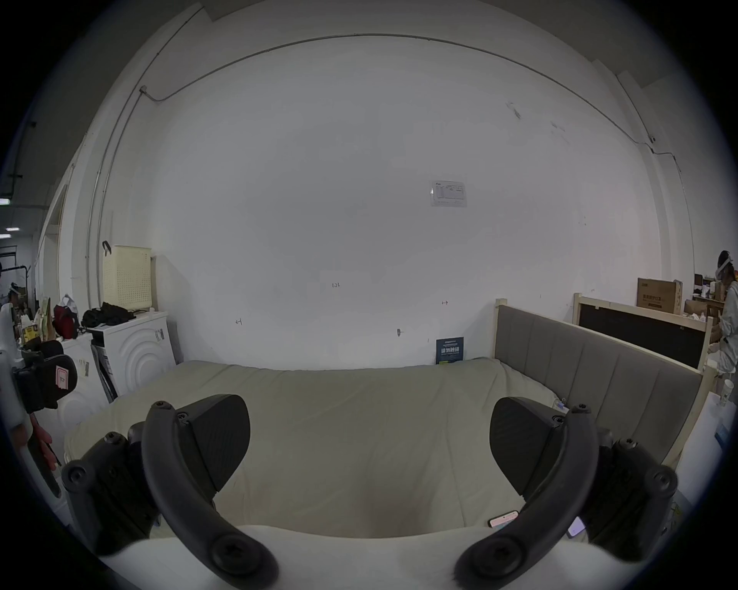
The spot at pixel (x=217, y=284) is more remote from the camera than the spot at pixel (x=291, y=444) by 61.9 cm.
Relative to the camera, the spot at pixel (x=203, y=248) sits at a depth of 115.1 cm.
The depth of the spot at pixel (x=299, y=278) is 117.1 cm.
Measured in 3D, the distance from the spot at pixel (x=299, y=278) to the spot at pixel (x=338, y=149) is 79.2 cm.
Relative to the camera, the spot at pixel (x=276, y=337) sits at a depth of 120.6 cm.
